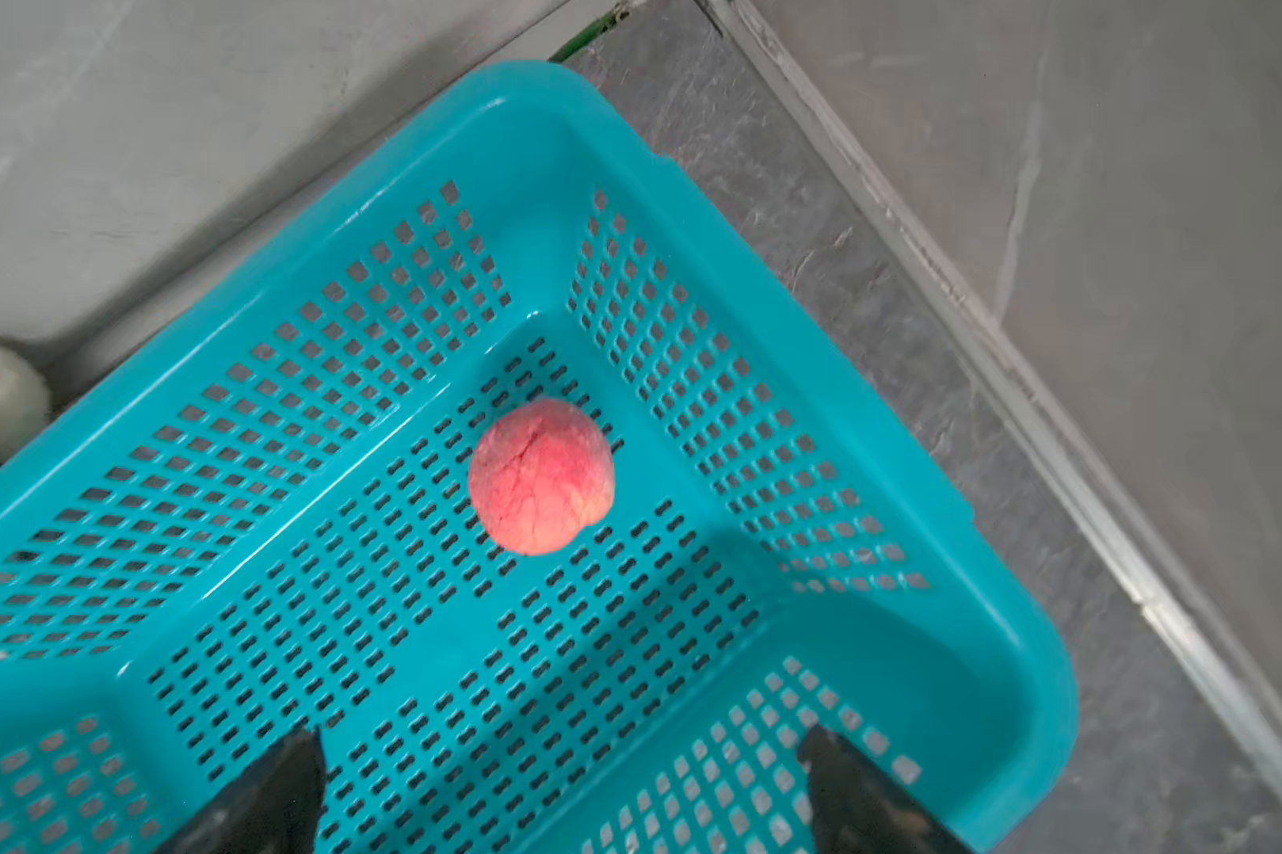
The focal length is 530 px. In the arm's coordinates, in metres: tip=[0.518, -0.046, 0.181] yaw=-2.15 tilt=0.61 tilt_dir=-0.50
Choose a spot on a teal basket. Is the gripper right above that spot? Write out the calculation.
Teal basket: at (227, 566)
Going straight down, the gripper lands at: (592, 616)
Error right in the image ≈ -0.175 m
Error up in the image ≈ 0.021 m
Image right, in the arm's axes = (cos(yaw), sin(yaw)) = (cos(-2.15), sin(-2.15)) = (-0.547, -0.837)
Image up, in the arm's axes = (-sin(yaw), cos(yaw)) = (0.837, -0.547)
Move = error right × image right + error up × image up = -0.175 × (-0.547, -0.837) + 0.021 × (0.837, -0.547) = (0.113, 0.135) m
Goal = tip + move = (0.518, -0.046) + (0.113, 0.135) = (0.631, 0.089) m
Distance to move = √(0.113² + 0.135²) = 0.176 m
Lined up (within 0.02 m)? 0.176 ≥ 0.02, so no
